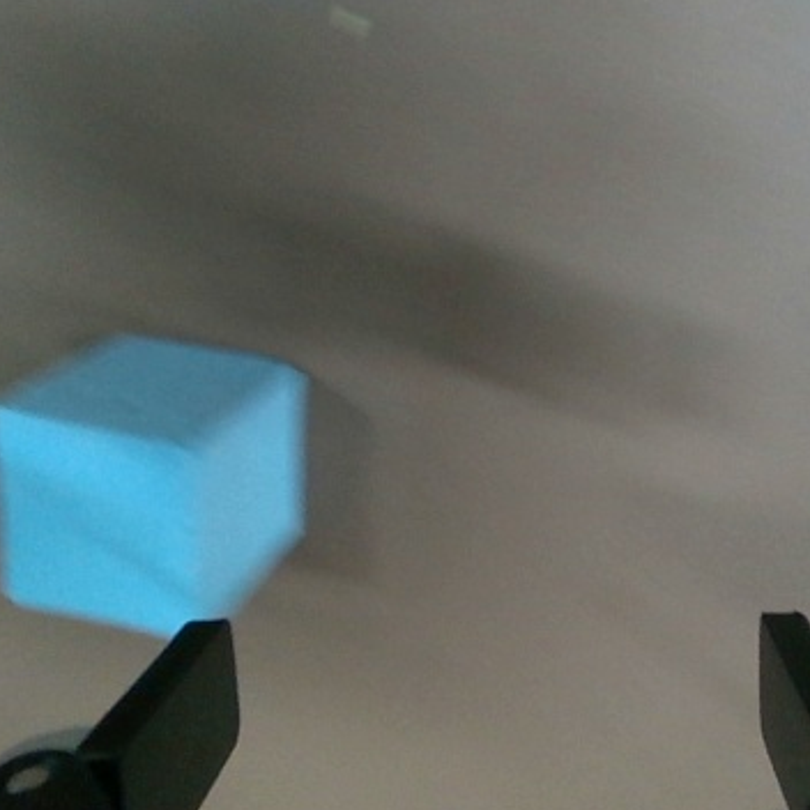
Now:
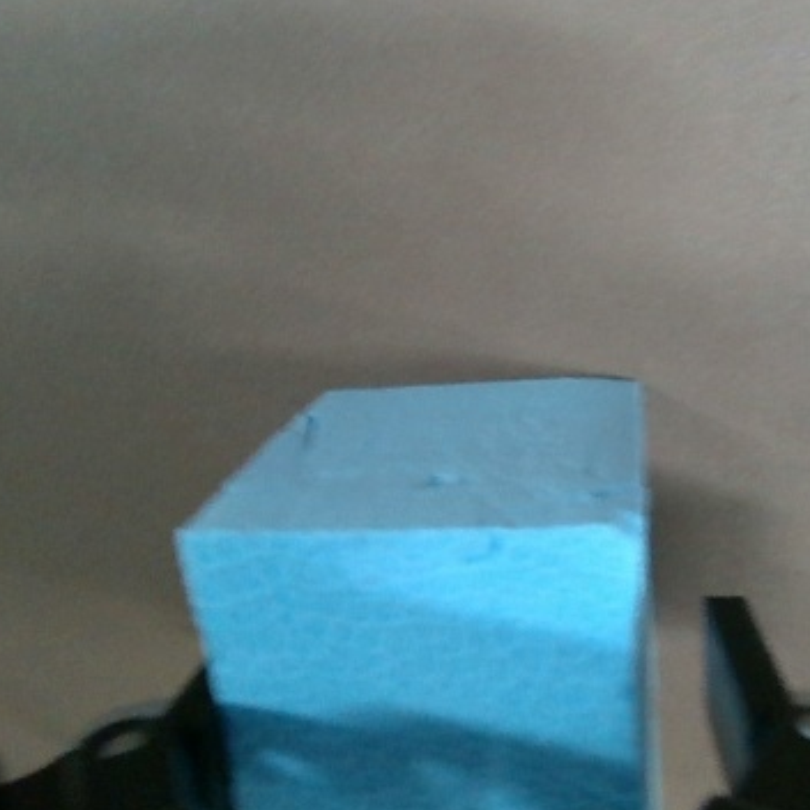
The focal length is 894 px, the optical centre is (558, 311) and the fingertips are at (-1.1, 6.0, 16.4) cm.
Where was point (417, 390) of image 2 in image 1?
[165, 339]
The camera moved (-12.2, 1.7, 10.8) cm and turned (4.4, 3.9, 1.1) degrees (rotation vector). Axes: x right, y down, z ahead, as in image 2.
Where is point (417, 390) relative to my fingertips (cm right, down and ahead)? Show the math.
Same point in image 1: (165, 339)
Lens distortion: small
Corrected for the turn = (165, 339) rotated by (-4.4, -3.9, -1.1) degrees = (89, 419)
Disparity in x = 89 - 417 = -328 px
Pixels from centre = 89 - 558 = -469 px
Depth = (focal length * move right - pixels from centre * move ahead) / disparity = (894 * (-12.2) - (-469) * 10.8) / (-328) = (-10906.8 - (-5065.2)) / (-328) = -5841.6 / (-328) = 17.8 cm
Right of the camera = (x - centre x) * depth / focal length = (417 - 558) * 17.8 / 894 = -2.8 cm
Down from the camera = (y - centre y) * depth / focal length = (390 - 311) * 17.8 / 894 = 1.6 cm
From the fingertips = (right, down, depth) - fingertips = (-2.8, 1.6, 17.8) - (-1.1, 6.0, 16.4) = (-1.7, -4.4, 1.4) cm
Between the fingers? no
